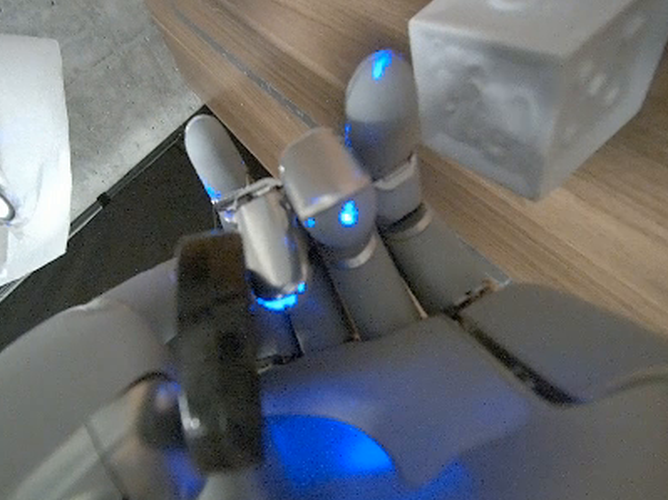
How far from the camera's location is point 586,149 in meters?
0.14

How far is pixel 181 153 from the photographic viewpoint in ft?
2.77

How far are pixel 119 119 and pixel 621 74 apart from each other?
0.94 metres

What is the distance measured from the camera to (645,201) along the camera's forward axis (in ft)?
0.58

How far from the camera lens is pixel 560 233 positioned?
22.7cm

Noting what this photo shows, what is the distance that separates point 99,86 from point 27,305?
47.5 centimetres

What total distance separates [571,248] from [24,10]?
2.843ft

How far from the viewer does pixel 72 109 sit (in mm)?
732

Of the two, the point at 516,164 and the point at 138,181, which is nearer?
the point at 516,164

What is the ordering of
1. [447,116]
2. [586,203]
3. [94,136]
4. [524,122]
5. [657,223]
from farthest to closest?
[94,136] → [586,203] → [657,223] → [447,116] → [524,122]

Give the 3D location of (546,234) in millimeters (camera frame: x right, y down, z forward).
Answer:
(119, -8, 235)

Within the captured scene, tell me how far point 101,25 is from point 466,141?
2.735 feet

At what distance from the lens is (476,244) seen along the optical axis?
0.976ft

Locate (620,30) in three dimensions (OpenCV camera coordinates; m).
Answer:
(0.077, -0.055, 0.117)

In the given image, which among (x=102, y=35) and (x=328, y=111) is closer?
(x=328, y=111)

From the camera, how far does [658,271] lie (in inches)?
7.62

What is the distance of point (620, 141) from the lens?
0.555ft

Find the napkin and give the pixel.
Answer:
(0, 154)
